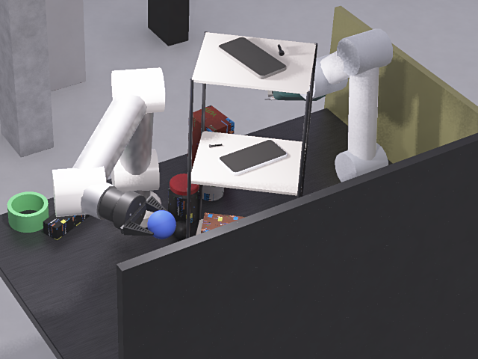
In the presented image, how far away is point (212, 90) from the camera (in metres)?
4.82

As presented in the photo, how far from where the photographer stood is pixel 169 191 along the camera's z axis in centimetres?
281.6

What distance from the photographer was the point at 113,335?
2543 millimetres

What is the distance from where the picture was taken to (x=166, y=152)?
4.47 meters

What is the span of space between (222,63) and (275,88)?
0.448ft

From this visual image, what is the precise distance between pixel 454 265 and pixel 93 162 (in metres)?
0.80

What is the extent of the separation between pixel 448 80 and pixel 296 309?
2.83 m

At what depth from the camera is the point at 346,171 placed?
2.84 metres

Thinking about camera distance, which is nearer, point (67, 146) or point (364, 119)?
point (364, 119)

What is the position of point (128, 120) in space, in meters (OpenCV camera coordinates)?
(-0.232, -0.123, 2.506)

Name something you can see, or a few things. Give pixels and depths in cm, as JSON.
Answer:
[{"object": "phone", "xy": [252, 57], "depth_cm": 246.1}]

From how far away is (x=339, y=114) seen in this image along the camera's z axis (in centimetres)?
323.4

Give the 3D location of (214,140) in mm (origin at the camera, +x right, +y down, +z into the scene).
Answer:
(-54, -86, 2677)

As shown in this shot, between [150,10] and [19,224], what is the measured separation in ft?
8.14

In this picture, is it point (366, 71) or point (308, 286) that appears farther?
point (366, 71)

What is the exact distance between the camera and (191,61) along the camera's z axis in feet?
16.38

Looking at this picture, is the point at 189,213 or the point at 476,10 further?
the point at 476,10

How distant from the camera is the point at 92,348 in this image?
98.85 inches
